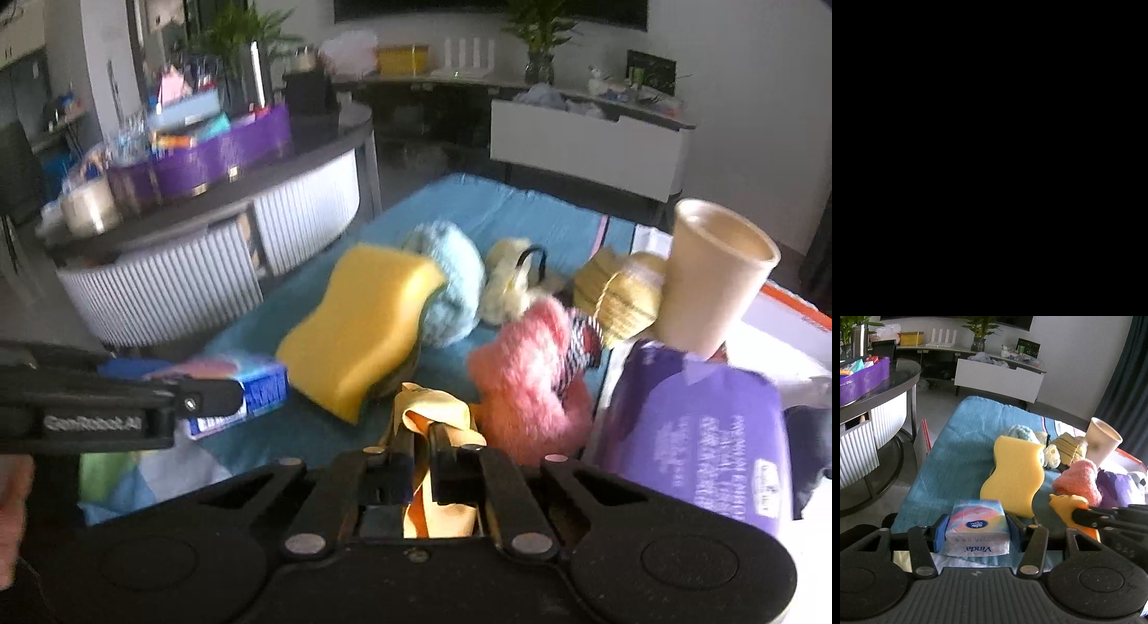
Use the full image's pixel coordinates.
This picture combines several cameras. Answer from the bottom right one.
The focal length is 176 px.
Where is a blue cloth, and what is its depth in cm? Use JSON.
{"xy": [945, 462], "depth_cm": 26.7}
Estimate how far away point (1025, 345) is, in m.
1.077
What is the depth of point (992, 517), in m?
0.135
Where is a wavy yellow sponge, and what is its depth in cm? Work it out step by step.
Pixel: (1014, 479)
Edges: (994, 469), (1043, 482)
Apparent size = √((1043 - 994)² + (482 - 469)²) = 51 px
Physical size ≈ 6.2 cm
Distance from the camera = focal length · physical size / apparent size = 176 · 6.2 / 51 = 21.4 cm
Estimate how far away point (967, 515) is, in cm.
13.9
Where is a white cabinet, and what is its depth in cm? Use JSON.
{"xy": [997, 377], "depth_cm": 101.8}
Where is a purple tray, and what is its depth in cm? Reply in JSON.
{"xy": [843, 384], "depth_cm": 21.2}
